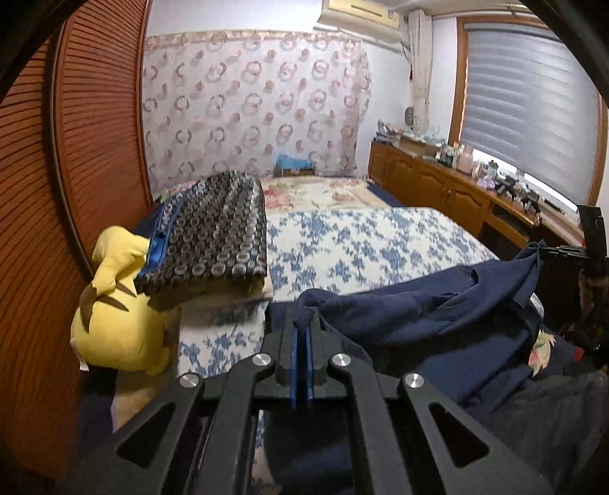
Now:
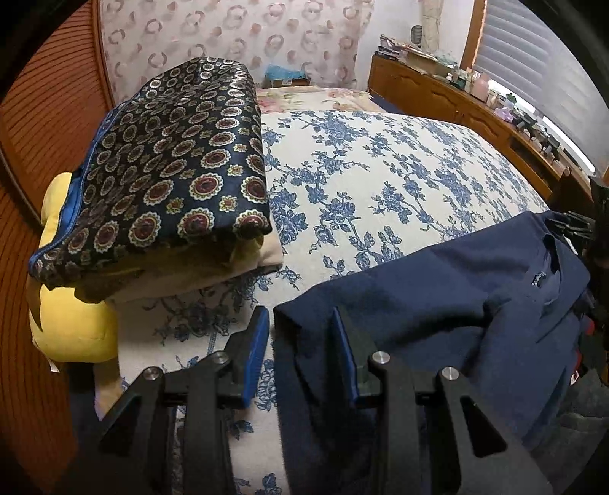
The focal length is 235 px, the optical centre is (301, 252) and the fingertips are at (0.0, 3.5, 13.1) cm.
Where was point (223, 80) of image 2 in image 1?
[246, 196]
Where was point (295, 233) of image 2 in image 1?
[281, 285]
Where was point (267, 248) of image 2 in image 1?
[265, 288]
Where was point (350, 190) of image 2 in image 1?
[316, 265]
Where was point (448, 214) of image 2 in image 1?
[380, 276]
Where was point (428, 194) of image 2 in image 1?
[368, 265]
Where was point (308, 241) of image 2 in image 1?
[287, 289]
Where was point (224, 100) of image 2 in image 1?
[248, 213]
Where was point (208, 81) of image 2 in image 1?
[236, 191]
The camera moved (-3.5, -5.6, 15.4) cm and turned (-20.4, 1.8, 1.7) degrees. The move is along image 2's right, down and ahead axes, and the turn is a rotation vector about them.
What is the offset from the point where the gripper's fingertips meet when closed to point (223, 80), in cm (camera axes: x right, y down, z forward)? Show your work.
In image 1: (246, 196)
Lens distortion: too large to triangulate
Estimated depth ≈ 16.3 cm
Right of the camera ≈ -7.1 cm
Down from the camera ≈ -15.8 cm
From the fingertips = (right, down, depth) - fingertips = (-7.1, -15.8, 16.3) - (0.0, 3.5, 13.1) = (-7.1, -19.3, 3.2) cm
Between the fingers? no
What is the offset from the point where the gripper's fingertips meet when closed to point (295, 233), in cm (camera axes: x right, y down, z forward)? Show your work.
In image 1: (281, 285)
Lens distortion: small
With the camera's turn undone = (281, 285) rotated by (20.4, -1.8, -1.7) degrees = (273, 201)
Parallax in y = 201 - 233 = -32 px
Pixels from centre = 201 - 252 = -51 px
Depth = (focal length × move down - pixels from centre × move ahead) / parallax = (235 × (-5.6) - (-51) × 15.4) / (-32) = (-1316 - (-785.4)) / (-32) = -530.6 / (-32) = 16.6 cm
Right of the camera = (x - centre x) × depth / focal length = (295 - 301) × 16.6 / 235 = -0.4 cm
Down from the camera = (y - centre y) × depth / focal length = (233 - 252) × 16.6 / 235 = -1.3 cm
From the fingertips = (right, down, depth) - fingertips = (-0.4, -1.3, 16.6) - (0.0, 3.5, 13.1) = (-0.4, -4.8, 3.5) cm
Between the fingers? no
